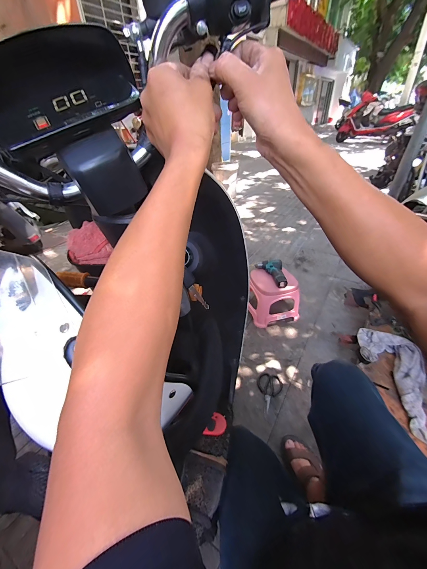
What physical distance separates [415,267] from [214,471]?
1.943ft

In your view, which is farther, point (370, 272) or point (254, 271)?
point (254, 271)

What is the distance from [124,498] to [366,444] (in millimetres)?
518

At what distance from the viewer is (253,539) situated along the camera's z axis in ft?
1.571

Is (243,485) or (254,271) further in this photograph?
(254,271)

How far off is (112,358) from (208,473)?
1.878 ft

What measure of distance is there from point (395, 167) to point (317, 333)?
69.38 inches

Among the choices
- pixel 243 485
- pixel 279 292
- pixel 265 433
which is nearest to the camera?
pixel 243 485

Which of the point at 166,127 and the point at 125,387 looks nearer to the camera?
the point at 125,387

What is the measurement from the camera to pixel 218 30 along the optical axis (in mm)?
261

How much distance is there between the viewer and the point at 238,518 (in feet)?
1.688

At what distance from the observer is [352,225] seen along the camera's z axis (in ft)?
0.914

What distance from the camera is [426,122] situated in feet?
5.700

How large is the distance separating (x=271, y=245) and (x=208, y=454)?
5.363 ft

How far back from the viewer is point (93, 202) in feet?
1.023

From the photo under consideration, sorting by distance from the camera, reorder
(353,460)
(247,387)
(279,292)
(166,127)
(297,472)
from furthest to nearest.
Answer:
(279,292), (247,387), (297,472), (353,460), (166,127)

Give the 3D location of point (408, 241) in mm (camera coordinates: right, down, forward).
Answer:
(204, -45, 261)

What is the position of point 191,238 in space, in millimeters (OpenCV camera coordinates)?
(-38, -80, 432)

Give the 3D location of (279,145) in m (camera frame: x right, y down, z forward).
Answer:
(0.072, -0.150, 0.269)

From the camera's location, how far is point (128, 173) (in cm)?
31.6

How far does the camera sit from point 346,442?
490 millimetres

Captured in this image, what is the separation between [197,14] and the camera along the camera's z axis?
0.831 feet

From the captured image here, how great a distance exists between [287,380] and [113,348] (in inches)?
40.57
